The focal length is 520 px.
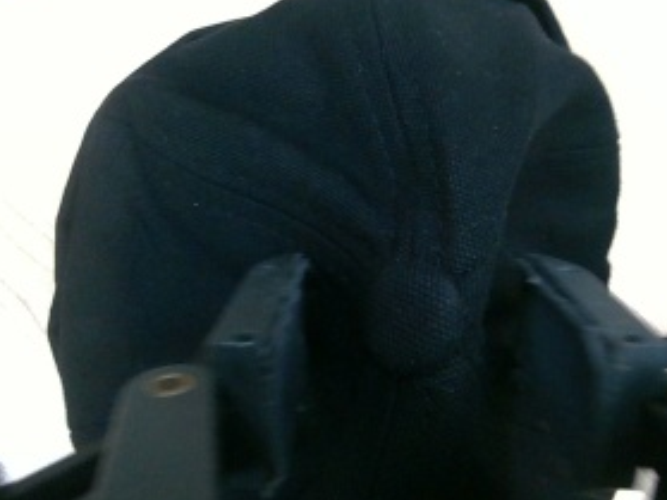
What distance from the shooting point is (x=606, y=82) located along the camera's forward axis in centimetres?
20.5

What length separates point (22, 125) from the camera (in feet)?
0.61

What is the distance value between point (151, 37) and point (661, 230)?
8.23 inches

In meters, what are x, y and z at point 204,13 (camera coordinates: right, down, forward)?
(-0.047, -0.087, 0.195)

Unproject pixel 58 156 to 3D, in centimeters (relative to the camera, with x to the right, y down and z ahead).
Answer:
(-9.5, -3.2, 18.7)

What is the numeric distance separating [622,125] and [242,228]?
0.17 meters

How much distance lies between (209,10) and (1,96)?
0.08 metres

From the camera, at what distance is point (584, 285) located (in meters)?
0.08

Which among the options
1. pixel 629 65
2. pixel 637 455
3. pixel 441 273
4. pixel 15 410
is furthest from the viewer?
pixel 629 65

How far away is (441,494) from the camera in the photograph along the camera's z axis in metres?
0.09

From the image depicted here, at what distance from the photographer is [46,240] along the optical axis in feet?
0.60

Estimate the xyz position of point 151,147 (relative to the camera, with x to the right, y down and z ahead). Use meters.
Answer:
(-0.040, -0.023, 0.117)

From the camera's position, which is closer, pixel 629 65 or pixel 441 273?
pixel 441 273

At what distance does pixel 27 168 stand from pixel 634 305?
0.23 metres

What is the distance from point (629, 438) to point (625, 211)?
0.16 meters

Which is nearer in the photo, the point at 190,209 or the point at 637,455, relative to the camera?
the point at 637,455

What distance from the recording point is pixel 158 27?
19.3cm

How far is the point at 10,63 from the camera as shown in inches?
7.41

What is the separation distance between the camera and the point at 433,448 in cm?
9.0

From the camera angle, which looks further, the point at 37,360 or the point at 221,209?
the point at 37,360

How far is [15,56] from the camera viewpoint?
18.8 cm

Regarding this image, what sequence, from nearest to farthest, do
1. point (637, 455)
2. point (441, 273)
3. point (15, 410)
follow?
point (637, 455) < point (441, 273) < point (15, 410)

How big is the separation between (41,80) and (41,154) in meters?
0.03
